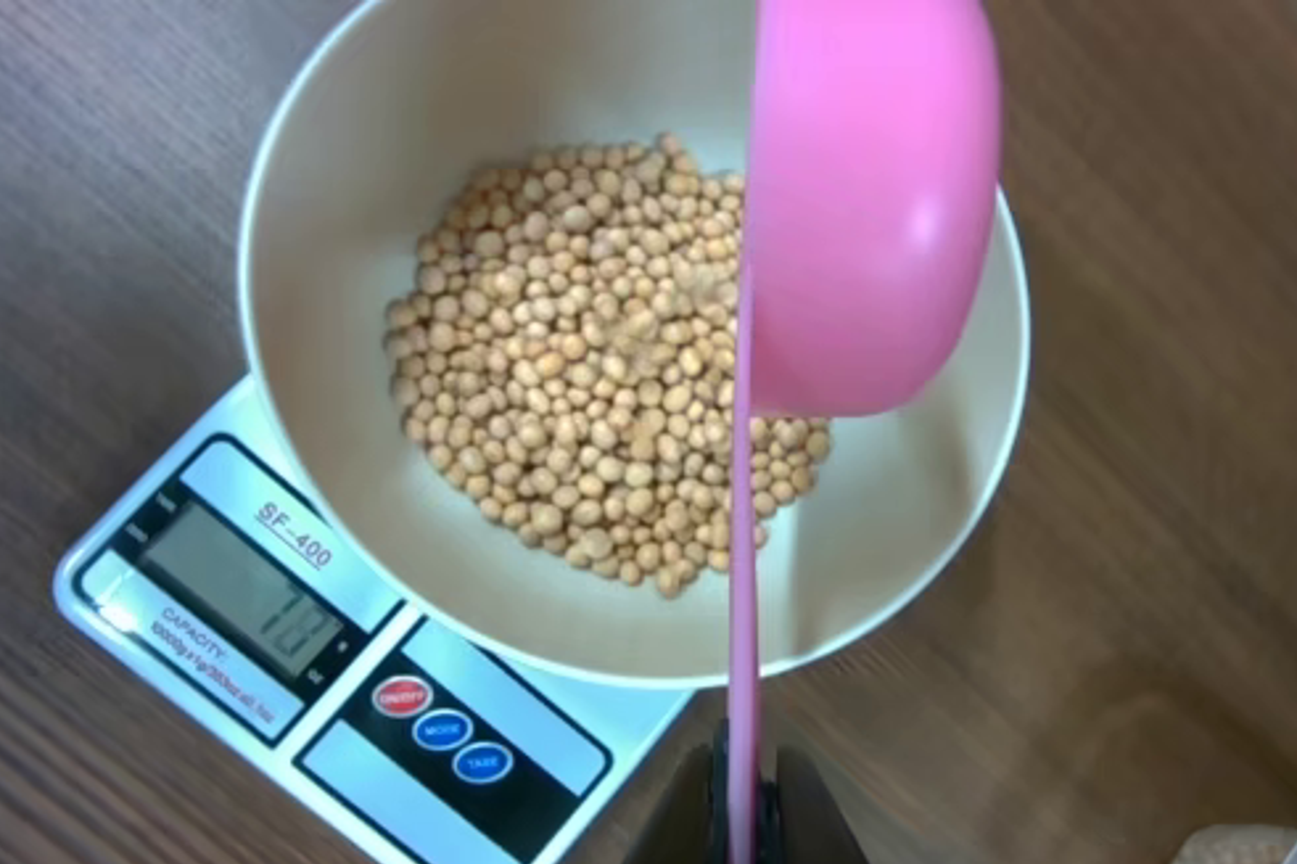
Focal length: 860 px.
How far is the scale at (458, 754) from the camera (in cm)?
23.1
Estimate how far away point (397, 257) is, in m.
0.216
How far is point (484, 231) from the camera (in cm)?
22.1
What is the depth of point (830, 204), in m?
0.110
